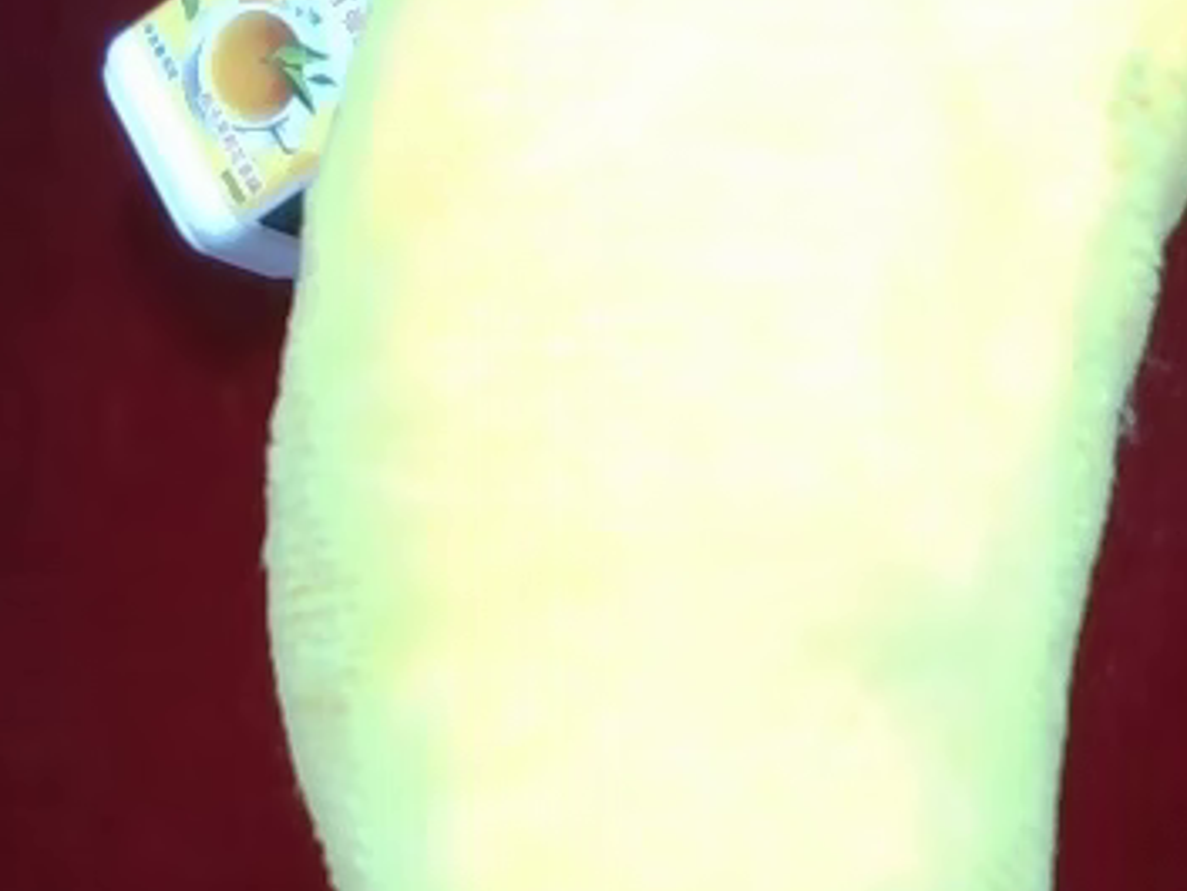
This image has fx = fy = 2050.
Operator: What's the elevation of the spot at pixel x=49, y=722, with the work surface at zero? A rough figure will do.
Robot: 0 millimetres
